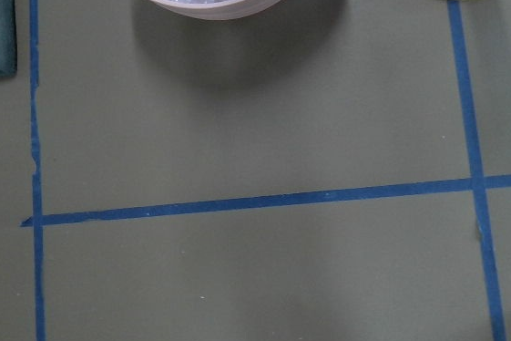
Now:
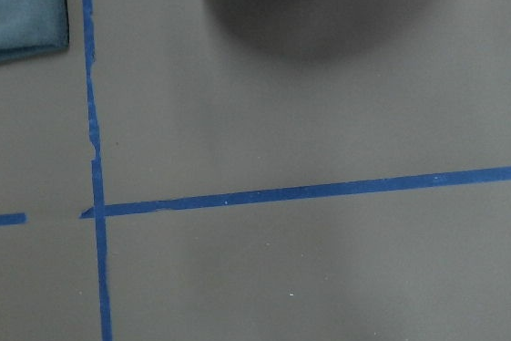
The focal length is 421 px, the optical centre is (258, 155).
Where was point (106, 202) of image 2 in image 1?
[43, 213]
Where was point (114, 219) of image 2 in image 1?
[50, 227]
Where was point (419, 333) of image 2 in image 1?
[311, 332]
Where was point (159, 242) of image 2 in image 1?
[89, 248]
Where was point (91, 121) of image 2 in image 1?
[33, 139]
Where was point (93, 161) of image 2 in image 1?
[33, 175]
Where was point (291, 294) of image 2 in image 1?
[202, 297]
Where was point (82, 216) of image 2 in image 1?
[22, 225]
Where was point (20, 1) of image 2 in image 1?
out of view
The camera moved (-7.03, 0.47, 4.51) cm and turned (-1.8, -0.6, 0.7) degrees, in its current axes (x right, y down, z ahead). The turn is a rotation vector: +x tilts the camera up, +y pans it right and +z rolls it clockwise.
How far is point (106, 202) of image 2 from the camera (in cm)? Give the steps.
Same point in image 1: (43, 213)
Lens distortion: small
Corrected for the turn = (43, 213) rotated by (1.8, 0.6, -0.7) degrees = (50, 202)
Shift in x = 50 - 106 = -56 px
Pixels from centre = 50 - 258 = -208 px
Depth = (focal length * move right - pixels from centre * move ahead) / shift = (421 * (-7.03) - (-208) * 4.51) / (-56) = (-2959.63 - (-938.08)) / (-56) = -2021.55 / (-56) = 36.1 cm
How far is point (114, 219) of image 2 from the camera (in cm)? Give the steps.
Same point in image 1: (50, 227)
Lens distortion: small
Corrected for the turn = (50, 227) rotated by (1.8, 0.6, -0.7) degrees = (57, 216)
Shift in x = 57 - 114 = -57 px
Pixels from centre = 57 - 258 = -201 px
Depth = (focal length * move right - pixels from centre * move ahead) / shift = (421 * (-7.03) - (-201) * 4.51) / (-57) = (-2959.63 - (-906.51)) / (-57) = -2053.12 / (-57) = 36.0 cm
